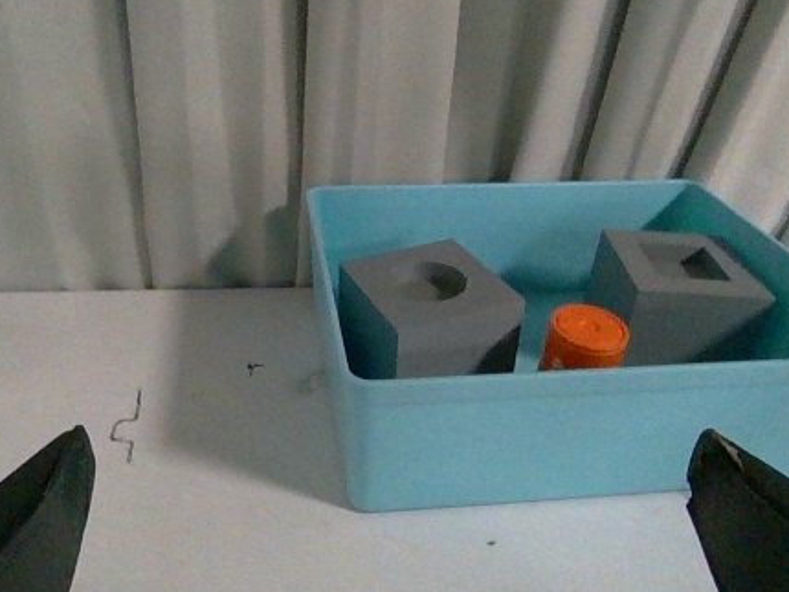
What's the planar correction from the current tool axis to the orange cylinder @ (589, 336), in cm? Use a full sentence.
To line the gripper up with the orange cylinder @ (589, 336) in its own frame, it should move 15.9 cm right and 17.6 cm down.
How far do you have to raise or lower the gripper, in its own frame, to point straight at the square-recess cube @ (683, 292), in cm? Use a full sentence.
The gripper's vertical error to the square-recess cube @ (683, 292), expressed in its own frame, is 16.9 cm down.
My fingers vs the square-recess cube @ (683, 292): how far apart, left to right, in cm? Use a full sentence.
The left/right displacement of the square-recess cube @ (683, 292) relative to the tool tip is 23.1 cm right.
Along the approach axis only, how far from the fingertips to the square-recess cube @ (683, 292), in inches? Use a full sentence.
The forward distance from the fingertips along the gripper's axis to the square-recess cube @ (683, 292) is 12.8 in.
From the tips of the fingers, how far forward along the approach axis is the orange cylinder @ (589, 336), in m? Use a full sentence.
The remaining forward travel before the fingers are even with the orange cylinder @ (589, 336) is 0.285 m.
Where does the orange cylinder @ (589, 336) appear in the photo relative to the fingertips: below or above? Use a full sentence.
In the photo, the orange cylinder @ (589, 336) is above the fingertips.
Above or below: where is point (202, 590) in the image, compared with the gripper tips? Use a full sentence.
Point (202, 590) appears below the gripper tips in the image.
